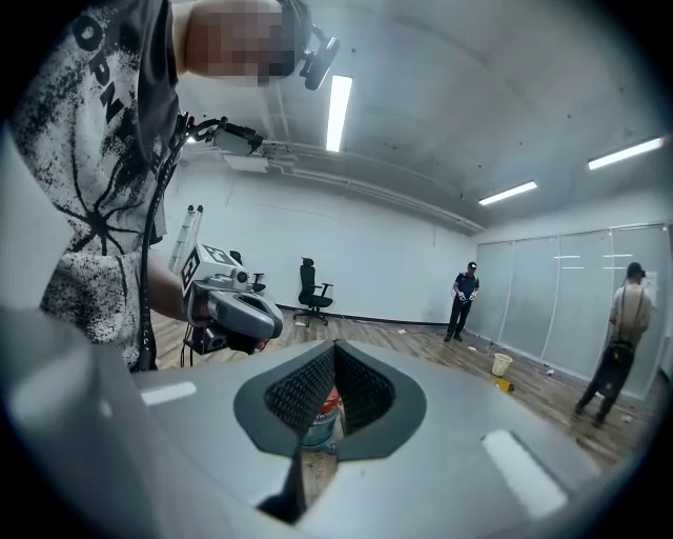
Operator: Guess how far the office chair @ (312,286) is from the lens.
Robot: approx. 299 centimeters
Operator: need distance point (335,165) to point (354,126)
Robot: approx. 95 centimeters
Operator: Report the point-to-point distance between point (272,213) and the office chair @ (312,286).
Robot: approx. 192 centimeters
